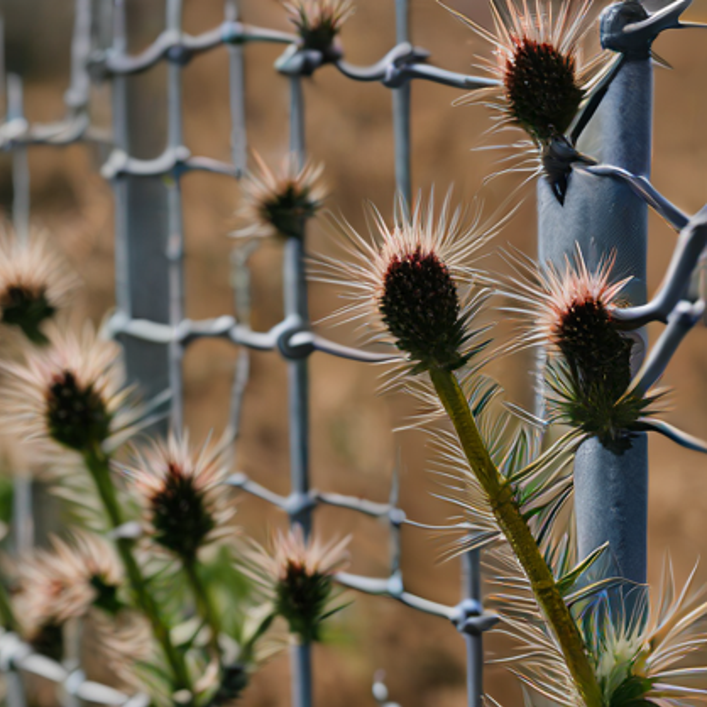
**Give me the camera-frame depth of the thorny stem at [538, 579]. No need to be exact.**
Approximately 49 cm.

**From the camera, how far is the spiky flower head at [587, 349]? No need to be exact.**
Approximately 48 cm.

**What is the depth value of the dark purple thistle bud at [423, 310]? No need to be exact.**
Approximately 48 cm.

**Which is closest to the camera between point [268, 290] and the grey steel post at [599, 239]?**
The grey steel post at [599, 239].

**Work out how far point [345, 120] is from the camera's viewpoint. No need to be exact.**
Approximately 64 cm.

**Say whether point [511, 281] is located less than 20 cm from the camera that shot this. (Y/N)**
N.

